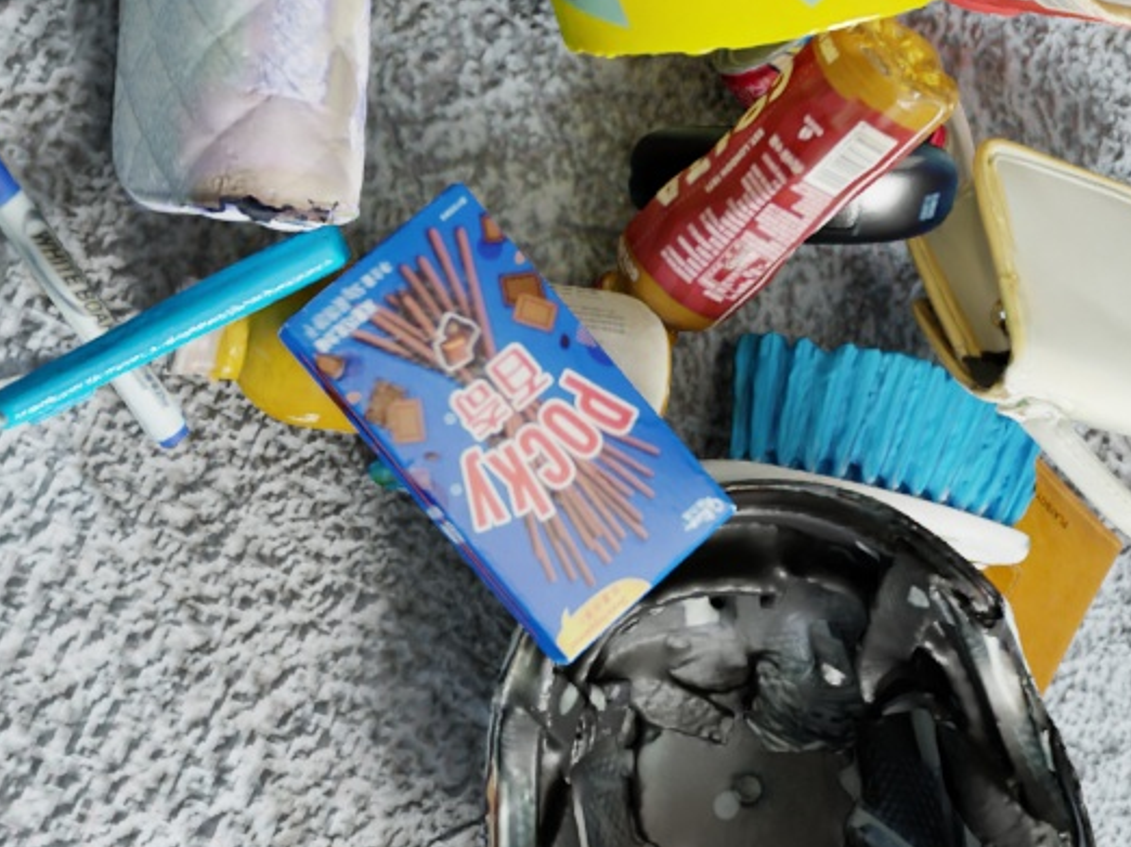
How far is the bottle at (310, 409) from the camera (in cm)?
76.0
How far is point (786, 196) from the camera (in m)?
0.759
